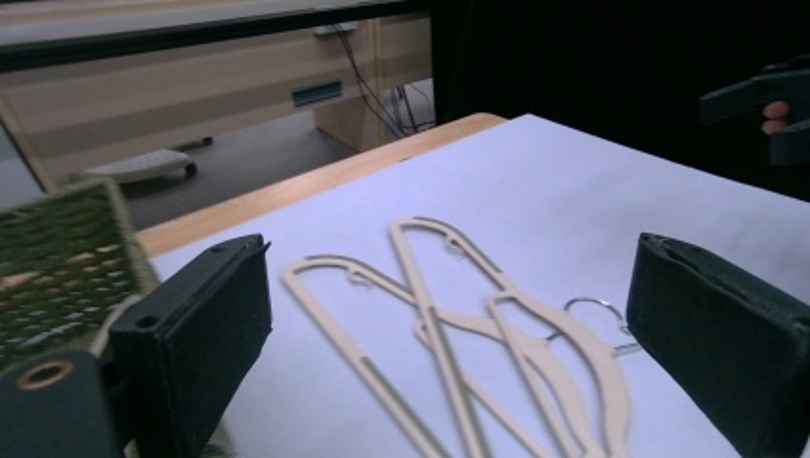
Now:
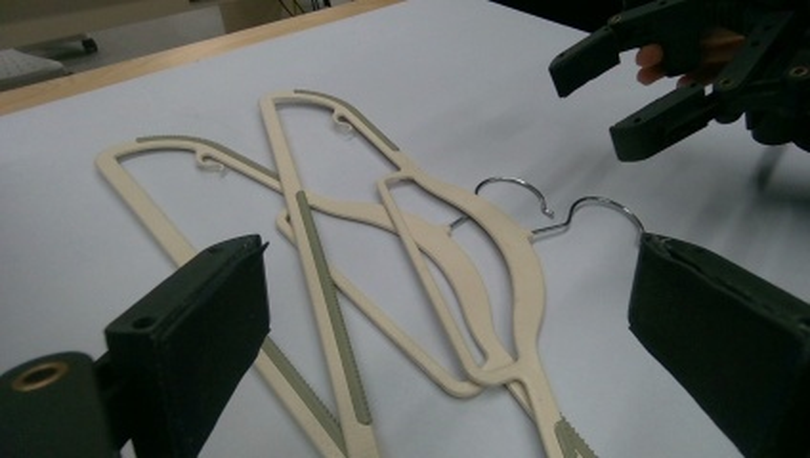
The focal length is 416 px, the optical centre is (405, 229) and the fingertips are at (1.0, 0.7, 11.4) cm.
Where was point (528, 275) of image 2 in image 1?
[614, 385]
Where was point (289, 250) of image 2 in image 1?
[428, 355]
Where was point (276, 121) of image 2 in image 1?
[404, 244]
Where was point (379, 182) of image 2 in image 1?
[488, 299]
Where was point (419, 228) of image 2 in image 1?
[523, 340]
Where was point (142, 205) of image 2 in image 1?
[318, 312]
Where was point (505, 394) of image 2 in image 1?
out of view
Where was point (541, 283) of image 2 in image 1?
[624, 393]
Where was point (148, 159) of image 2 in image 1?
[313, 273]
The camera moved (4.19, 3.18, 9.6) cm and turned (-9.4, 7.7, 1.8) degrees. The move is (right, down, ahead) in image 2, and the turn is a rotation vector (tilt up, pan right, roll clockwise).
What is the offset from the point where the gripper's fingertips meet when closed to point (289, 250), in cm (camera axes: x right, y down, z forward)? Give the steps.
In image 1: (428, 355)
Lens distortion: small
Corrected for the turn = (428, 355) rotated by (9.4, -7.7, -1.8) degrees = (375, 284)
Disparity in x = 375 - 289 = 86 px
Pixels from centre = 375 - 405 = -30 px
Depth = (focal length * move right - pixels from centre * move ahead) / disparity = (416 * 4.19 - (-30) * 9.6) / 86 = (1743.04 - (-288)) / 86 = 2031.04 / 86 = 23.6 cm
Right of the camera = (x - centre x) * depth / focal length = (289 - 405) * 23.6 / 416 = -6.6 cm
Down from the camera = (y - centre y) * depth / focal length = (250 - 229) * 23.6 / 416 = 1.2 cm
From the fingertips = (right, down, depth) - fingertips = (-6.6, 1.2, 23.6) - (1.0, 0.7, 11.4) = (-7.6, 0.5, 12.2) cm
Between the fingers? no
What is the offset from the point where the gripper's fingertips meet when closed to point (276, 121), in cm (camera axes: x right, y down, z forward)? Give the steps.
In image 1: (404, 244)
Lens distortion: small
Corrected for the turn = (404, 244) rotated by (9.4, -7.7, -1.8) degrees = (347, 176)
Disparity in x = 347 - 276 = 71 px
Pixels from centre = 347 - 405 = -58 px
Depth = (focal length * move right - pixels from centre * move ahead) / disparity = (416 * 4.19 - (-58) * 9.6) / 71 = (1743.04 - (-556.8)) / 71 = 2299.84 / 71 = 32.4 cm
Right of the camera = (x - centre x) * depth / focal length = (276 - 405) * 32.4 / 416 = -10.0 cm
Down from the camera = (y - centre y) * depth / focal length = (121 - 229) * 32.4 / 416 = -8.4 cm
From the fingertips = (right, down, depth) - fingertips = (-10.0, -8.4, 32.4) - (1.0, 0.7, 11.4) = (-11.0, -9.1, 21.0) cm
Between the fingers? no
